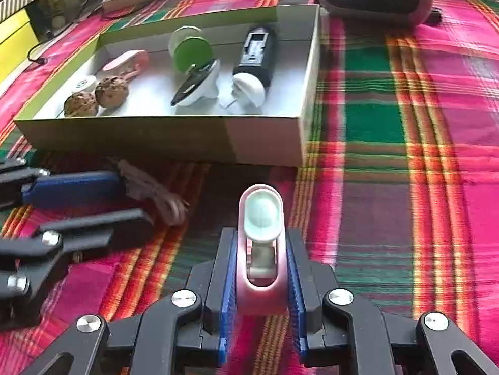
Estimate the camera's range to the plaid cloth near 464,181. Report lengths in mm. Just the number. 142
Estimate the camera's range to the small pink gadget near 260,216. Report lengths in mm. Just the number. 115
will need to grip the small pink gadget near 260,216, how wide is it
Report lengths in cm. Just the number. 1.8
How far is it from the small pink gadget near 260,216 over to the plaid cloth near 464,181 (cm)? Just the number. 11.4
